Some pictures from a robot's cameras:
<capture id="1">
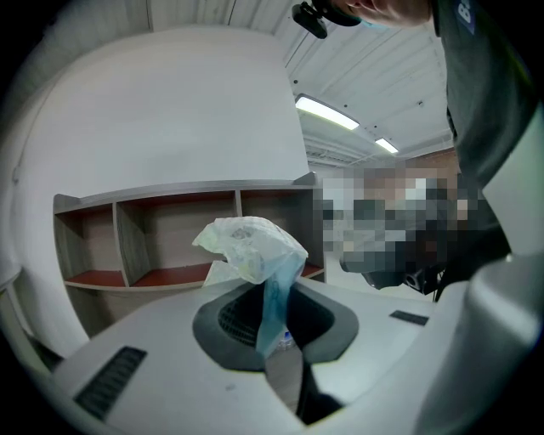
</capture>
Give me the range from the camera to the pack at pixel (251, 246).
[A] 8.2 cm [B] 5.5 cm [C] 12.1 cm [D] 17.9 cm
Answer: A
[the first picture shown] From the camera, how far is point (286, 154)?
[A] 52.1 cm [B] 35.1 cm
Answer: A
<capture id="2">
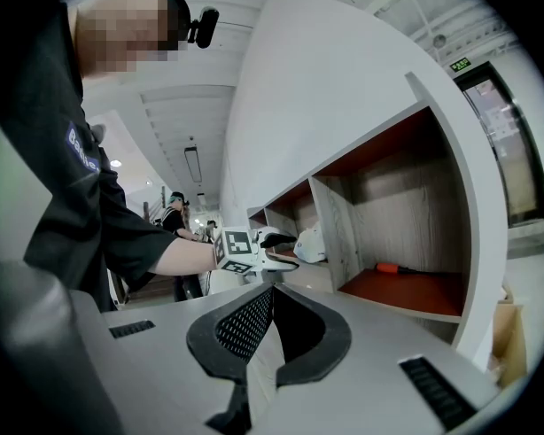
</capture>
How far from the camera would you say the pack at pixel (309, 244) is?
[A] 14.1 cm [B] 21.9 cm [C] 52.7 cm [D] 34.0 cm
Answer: D
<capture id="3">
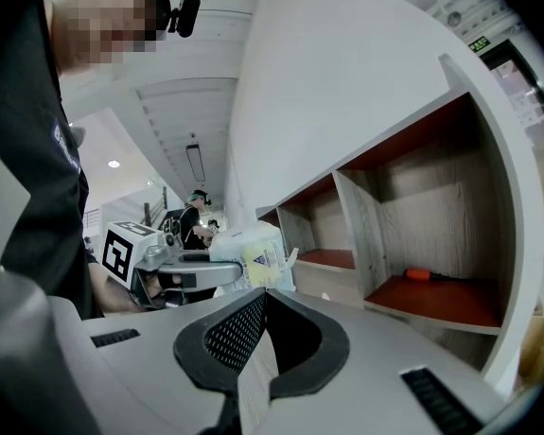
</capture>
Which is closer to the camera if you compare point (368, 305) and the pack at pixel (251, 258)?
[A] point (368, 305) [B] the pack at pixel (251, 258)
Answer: B
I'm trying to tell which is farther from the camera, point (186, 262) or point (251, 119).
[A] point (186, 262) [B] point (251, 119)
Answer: B
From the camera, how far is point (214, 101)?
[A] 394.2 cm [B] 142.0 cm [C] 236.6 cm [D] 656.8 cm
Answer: B
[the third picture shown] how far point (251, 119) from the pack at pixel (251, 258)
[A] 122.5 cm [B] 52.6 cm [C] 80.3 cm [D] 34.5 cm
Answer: A
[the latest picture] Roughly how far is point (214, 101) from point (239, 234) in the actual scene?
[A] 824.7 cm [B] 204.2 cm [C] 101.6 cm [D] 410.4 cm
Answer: B
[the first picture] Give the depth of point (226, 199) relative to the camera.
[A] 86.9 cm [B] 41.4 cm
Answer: B
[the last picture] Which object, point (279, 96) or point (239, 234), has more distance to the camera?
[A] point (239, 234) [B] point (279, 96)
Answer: B
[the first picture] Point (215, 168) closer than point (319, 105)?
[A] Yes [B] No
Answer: A
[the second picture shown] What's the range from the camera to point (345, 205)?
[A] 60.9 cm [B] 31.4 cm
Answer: B
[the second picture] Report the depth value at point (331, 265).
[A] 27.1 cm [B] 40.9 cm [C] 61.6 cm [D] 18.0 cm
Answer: A
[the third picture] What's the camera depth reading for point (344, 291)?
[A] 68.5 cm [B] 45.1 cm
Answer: B
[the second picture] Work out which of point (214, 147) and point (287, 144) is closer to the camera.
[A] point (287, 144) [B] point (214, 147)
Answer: A
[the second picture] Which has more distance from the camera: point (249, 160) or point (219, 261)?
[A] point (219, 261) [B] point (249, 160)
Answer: B
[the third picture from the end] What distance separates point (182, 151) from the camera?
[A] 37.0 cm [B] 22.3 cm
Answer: A
